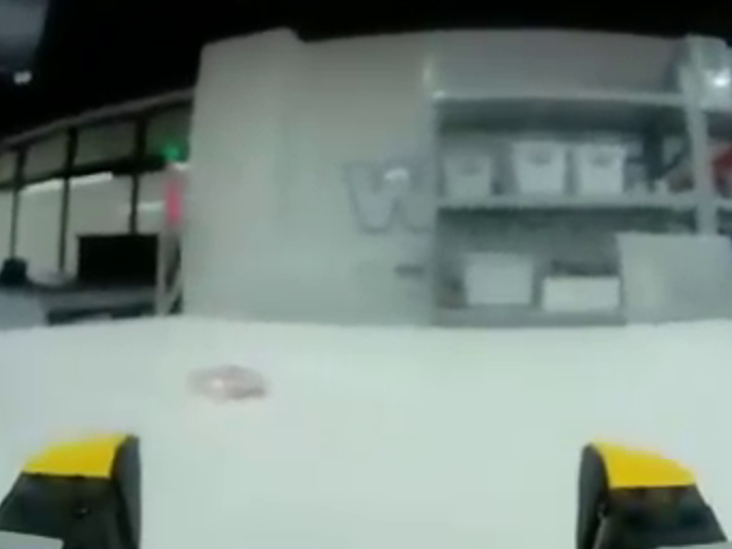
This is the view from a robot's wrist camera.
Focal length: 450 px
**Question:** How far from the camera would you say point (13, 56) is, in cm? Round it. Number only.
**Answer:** 50

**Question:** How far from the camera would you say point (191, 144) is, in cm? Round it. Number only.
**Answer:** 359

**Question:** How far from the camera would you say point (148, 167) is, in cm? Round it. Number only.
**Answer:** 385

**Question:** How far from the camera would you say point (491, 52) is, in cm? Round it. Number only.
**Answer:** 336

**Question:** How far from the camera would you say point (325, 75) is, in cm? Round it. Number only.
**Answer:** 358

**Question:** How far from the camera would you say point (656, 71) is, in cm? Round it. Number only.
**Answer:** 307

